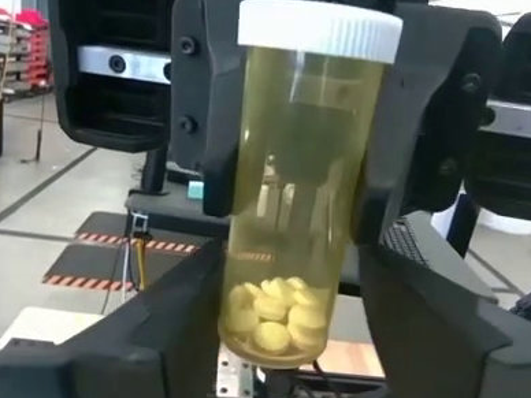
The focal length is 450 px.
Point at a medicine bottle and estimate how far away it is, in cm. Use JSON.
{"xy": [322, 45], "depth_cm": 7.6}
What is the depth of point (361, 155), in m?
0.085
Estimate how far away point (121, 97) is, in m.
0.170
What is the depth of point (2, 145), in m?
4.140
